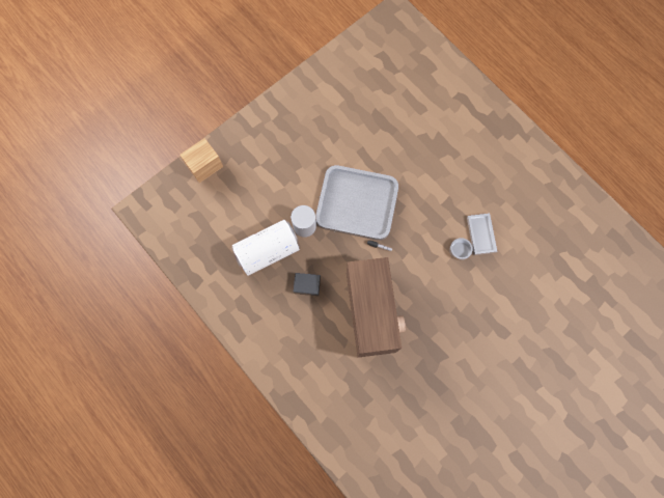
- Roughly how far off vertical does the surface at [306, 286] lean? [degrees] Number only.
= 89
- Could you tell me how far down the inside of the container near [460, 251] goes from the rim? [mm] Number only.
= 17
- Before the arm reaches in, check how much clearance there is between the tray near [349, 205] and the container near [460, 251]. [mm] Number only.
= 124
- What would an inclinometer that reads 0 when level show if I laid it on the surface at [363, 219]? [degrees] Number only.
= 0
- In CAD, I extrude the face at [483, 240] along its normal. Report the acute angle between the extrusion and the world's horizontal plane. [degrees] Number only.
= 90
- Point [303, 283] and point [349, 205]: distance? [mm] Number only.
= 189
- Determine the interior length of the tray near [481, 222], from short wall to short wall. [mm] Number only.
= 71
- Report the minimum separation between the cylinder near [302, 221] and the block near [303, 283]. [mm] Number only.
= 79
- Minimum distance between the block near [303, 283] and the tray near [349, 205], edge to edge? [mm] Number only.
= 98
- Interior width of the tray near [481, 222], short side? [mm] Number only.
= 36
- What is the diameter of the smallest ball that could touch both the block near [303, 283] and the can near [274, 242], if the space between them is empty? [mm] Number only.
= 36
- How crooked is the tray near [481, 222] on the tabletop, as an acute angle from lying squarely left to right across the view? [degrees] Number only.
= 83
